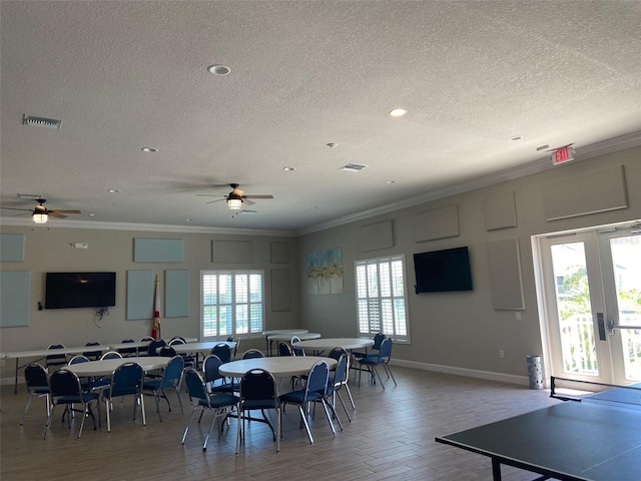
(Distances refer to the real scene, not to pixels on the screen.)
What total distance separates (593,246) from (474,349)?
2.63m

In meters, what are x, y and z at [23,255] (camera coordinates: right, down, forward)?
(-6.43, 0.31, 9.56)

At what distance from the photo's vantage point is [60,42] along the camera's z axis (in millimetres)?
3230

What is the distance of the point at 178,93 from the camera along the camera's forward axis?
13.4 ft

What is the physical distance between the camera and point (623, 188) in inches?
230

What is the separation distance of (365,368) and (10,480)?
6.28m

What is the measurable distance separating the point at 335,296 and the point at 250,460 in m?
7.28

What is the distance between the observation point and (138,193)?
308 inches

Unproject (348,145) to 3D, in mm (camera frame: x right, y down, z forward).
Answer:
(357, -1227, 5730)

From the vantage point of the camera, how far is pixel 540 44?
352cm

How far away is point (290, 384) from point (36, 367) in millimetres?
3895

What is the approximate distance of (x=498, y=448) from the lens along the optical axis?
236 centimetres

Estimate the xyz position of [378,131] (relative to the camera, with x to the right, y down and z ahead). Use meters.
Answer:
(0.69, -1.30, 5.28)

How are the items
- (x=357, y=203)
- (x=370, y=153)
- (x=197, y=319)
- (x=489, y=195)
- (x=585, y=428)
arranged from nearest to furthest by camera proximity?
(x=585, y=428), (x=370, y=153), (x=489, y=195), (x=357, y=203), (x=197, y=319)

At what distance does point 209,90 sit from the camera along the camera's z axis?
4.06 metres

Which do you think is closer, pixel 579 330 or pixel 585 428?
pixel 585 428

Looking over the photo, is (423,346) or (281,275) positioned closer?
(423,346)

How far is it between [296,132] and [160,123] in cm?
151

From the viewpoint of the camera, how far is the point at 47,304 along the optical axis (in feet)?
31.5

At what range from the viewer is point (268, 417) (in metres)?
5.68

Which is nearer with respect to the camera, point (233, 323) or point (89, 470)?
point (89, 470)

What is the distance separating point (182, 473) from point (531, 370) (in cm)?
522

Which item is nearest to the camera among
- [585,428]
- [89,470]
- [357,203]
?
[585,428]
